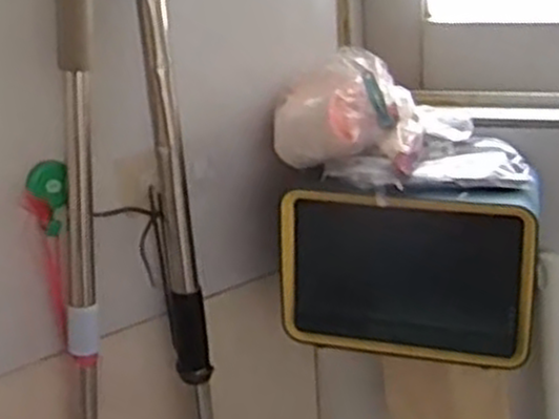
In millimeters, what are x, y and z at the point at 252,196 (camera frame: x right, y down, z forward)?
(-27, -13, 857)

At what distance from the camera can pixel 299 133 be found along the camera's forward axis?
0.758m

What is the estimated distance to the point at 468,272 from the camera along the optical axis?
74.0 centimetres

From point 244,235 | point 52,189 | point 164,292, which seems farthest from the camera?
point 244,235

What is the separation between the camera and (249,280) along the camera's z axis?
87.5 cm

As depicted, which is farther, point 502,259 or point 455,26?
point 455,26

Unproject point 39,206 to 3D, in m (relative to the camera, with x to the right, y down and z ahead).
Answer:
(-0.199, -0.003, 0.707)

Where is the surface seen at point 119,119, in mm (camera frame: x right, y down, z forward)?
(-139, -79, 731)

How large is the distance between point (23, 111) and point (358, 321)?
0.350 m

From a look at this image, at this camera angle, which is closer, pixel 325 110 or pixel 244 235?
pixel 325 110

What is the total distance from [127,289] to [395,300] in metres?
0.247

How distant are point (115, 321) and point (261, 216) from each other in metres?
0.181

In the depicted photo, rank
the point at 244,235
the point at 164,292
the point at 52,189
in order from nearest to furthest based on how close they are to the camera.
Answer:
1. the point at 52,189
2. the point at 164,292
3. the point at 244,235

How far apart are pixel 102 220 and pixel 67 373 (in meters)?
0.137

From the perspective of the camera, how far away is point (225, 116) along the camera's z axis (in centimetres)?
80.9

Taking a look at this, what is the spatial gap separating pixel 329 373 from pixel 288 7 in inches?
16.02

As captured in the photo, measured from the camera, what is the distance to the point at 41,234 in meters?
0.713

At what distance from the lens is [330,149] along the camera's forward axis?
734 millimetres

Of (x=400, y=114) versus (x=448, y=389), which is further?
(x=448, y=389)

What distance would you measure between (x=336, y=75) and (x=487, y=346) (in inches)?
11.27

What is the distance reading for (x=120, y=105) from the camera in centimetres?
72.7

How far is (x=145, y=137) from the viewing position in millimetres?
743

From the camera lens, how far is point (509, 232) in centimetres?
71.0
